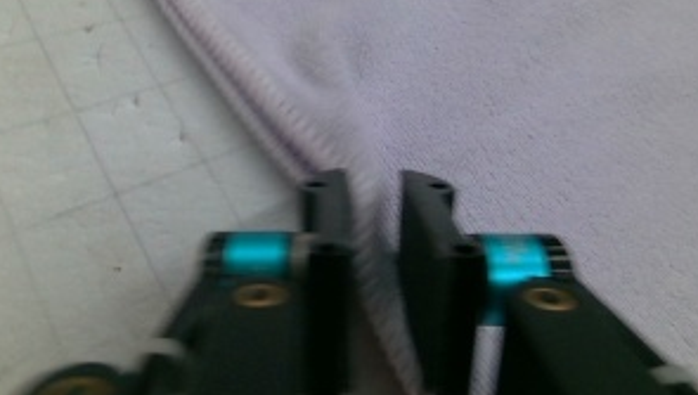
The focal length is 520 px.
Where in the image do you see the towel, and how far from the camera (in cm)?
(296, 145), 10.3 cm

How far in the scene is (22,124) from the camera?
0.106m

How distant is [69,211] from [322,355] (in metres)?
0.060

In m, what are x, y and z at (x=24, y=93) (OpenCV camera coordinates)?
(-0.072, -0.023, 0.110)

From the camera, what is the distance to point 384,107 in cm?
12.2

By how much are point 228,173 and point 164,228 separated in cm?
1.9

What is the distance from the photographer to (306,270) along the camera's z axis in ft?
0.241

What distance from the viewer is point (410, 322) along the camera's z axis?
0.090m

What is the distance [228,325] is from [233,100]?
67mm

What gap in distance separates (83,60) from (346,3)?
0.071 metres

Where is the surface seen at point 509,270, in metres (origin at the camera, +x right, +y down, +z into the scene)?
(0.024, 0.011, 0.077)

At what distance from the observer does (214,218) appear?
108 millimetres

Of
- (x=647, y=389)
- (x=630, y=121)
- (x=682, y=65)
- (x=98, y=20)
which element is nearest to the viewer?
(x=647, y=389)

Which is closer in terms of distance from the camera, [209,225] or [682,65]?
[209,225]

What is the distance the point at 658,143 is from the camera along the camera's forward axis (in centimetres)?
14.6

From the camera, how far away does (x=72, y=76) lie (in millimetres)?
116

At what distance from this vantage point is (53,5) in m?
0.125

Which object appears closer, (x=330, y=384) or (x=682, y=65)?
(x=330, y=384)
